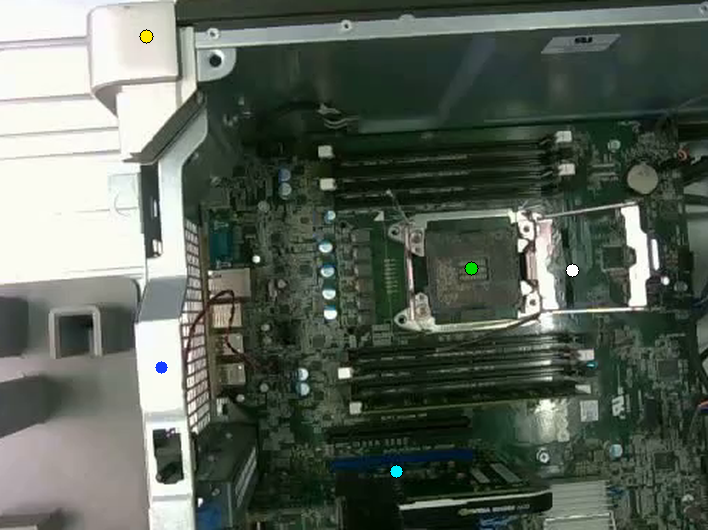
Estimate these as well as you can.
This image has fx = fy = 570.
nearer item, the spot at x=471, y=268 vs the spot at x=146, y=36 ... spot at x=146, y=36
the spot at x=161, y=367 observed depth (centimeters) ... 20.0
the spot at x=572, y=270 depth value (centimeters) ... 36.6
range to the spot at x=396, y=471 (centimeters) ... 33.2
